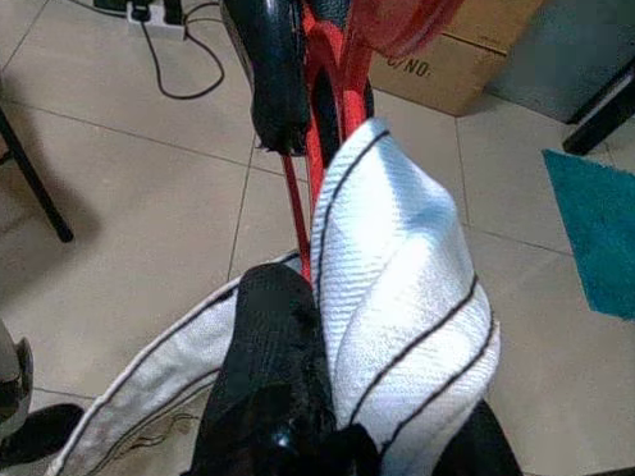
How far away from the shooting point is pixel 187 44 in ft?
4.02

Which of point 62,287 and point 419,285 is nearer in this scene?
point 419,285

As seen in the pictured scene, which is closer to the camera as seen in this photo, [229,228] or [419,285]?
[419,285]

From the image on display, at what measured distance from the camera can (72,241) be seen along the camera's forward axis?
2.909 feet

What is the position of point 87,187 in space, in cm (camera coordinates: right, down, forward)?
(-42.8, -9.3, 94.3)

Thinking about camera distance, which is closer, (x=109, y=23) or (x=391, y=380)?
(x=391, y=380)

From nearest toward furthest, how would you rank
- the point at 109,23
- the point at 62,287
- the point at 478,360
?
the point at 478,360
the point at 62,287
the point at 109,23

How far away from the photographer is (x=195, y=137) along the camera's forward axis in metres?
1.08

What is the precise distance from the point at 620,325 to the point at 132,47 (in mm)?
1265

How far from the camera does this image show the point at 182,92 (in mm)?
1136

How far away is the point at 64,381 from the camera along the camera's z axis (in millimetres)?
780

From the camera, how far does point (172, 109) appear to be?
1.10 m

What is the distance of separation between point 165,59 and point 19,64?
0.30 m

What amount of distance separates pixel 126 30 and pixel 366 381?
131.6cm

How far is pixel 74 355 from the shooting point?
0.80m

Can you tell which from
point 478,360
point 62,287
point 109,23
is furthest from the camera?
point 109,23

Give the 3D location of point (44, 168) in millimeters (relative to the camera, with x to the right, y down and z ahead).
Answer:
(-507, -129, 936)

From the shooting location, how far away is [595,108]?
57.88 inches

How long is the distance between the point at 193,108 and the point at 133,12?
0.991ft

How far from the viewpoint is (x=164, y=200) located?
97.9 cm

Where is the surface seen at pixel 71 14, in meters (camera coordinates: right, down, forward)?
(-0.564, -0.510, 1.159)

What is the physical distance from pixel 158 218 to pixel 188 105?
0.989 ft

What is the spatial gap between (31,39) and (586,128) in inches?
54.18
